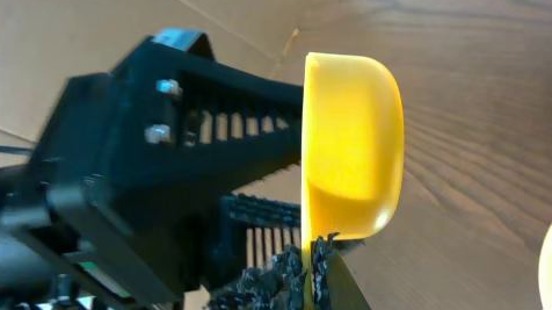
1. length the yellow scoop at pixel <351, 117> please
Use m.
0.054 m
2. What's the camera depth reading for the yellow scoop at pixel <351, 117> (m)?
0.106 m
